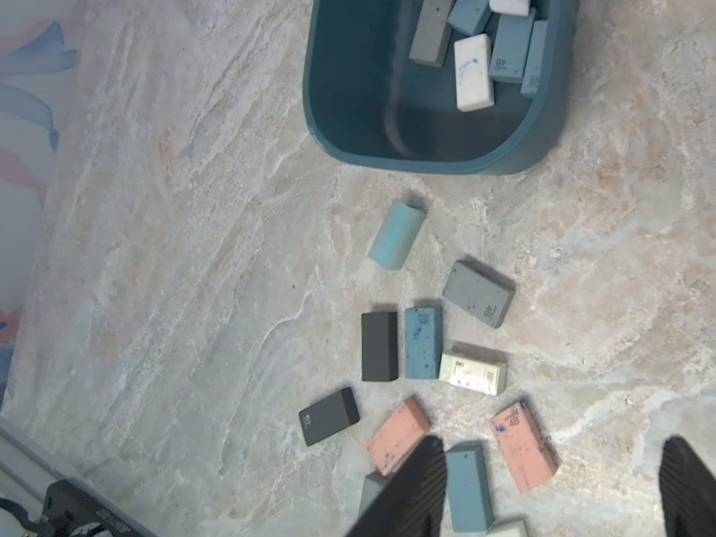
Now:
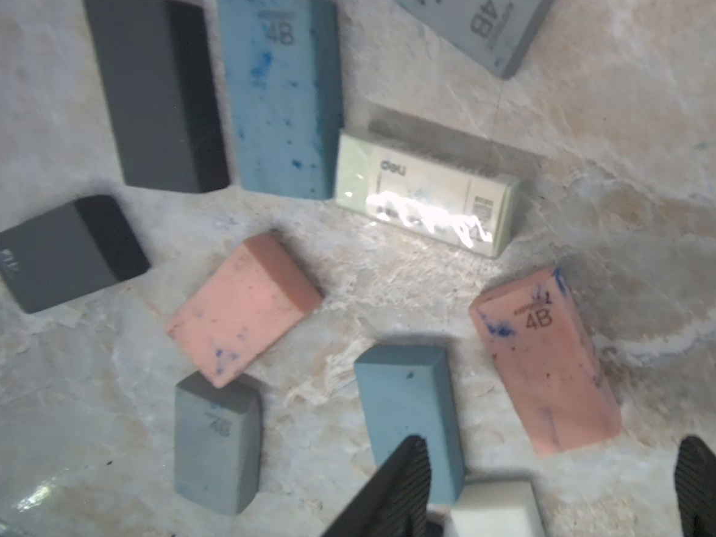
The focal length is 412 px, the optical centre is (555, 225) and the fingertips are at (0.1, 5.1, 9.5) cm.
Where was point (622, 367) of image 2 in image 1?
[555, 446]
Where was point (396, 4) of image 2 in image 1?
[461, 308]
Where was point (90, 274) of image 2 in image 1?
[340, 422]
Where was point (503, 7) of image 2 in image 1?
[493, 307]
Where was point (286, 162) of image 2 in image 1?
[422, 365]
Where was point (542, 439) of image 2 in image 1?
[521, 484]
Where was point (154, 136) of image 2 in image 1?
[376, 359]
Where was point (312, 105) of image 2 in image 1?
[433, 344]
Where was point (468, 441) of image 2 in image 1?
[493, 498]
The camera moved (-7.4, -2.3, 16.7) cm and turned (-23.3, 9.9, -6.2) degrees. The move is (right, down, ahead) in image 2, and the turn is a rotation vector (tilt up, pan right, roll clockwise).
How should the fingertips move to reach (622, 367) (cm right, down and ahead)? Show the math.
Same point in image 1: (555, 446)
Lens distortion: small
Corrected for the turn = (555, 446) rotated by (23.3, -9.9, 6.2) degrees = (473, 258)
Shift in x = 473 - 622 = -149 px
Pixels from centre = 473 - 555 = -82 px
Depth = (focal length * move right - pixels from centre * move ahead) / shift = (412 * (-7.4) - (-82) * 16.7) / (-149) = (-3048.8 - (-1369.4)) / (-149) = -1679.4 / (-149) = 11.3 cm
Right of the camera ~ 1.8 cm
Down from the camera ~ 3.6 cm
Offset = (right, down, depth) - fingertips = (1.8, 3.6, 11.3) - (0.1, 5.1, 9.5) = (1.7, -1.5, 1.8) cm
Would the fingertips close on that exact spot? no
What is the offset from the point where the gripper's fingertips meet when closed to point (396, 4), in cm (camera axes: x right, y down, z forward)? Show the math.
Same point in image 1: (461, 308)
Lens distortion: small, but non-square pixels can throw off triangulation
Estimated depth ~ 9.8 cm
Right of the camera ~ -3.8 cm
Down from the camera ~ -4.9 cm
Offset = (right, down, depth) - fingertips = (-3.8, -4.9, 9.8) - (0.1, 5.1, 9.5) = (-3.9, -10.0, 0.3) cm
Would the fingertips close on that exact spot? no
